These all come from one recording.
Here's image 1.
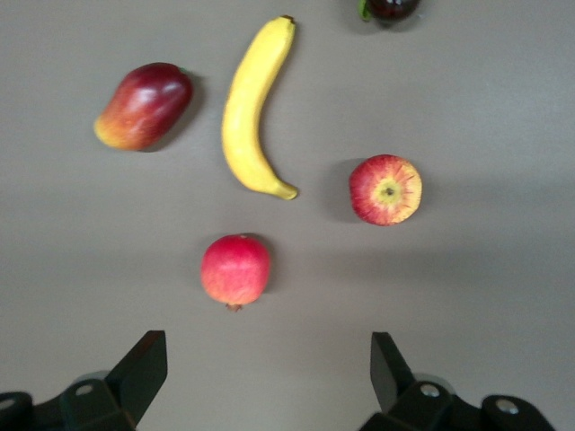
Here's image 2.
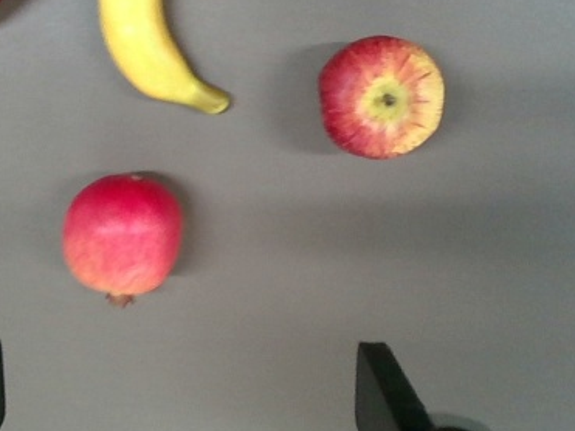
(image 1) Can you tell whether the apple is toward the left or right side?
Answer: right
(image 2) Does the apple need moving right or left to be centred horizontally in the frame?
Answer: left
